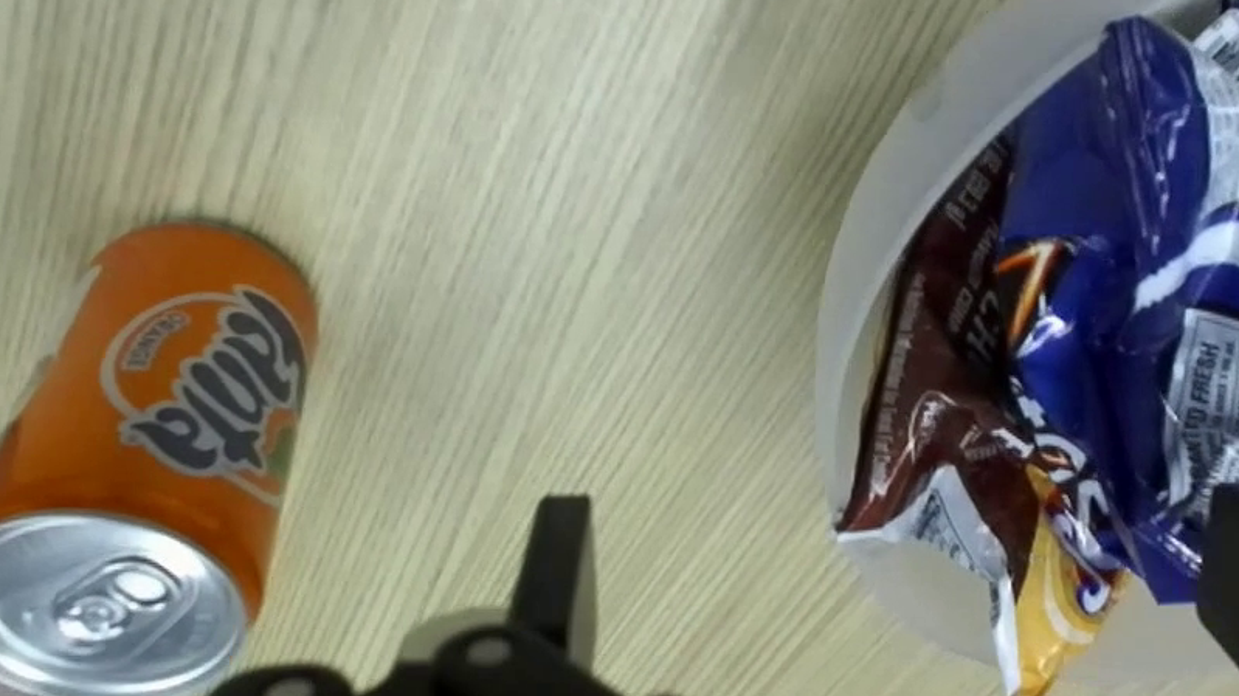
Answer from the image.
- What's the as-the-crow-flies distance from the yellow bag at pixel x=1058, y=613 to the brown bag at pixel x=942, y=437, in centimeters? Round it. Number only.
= 6
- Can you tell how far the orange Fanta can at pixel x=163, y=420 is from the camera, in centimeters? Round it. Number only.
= 22
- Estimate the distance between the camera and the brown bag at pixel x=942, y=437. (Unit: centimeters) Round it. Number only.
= 25
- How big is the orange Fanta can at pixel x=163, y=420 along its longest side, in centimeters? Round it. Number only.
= 11
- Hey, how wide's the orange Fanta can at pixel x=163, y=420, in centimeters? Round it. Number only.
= 5
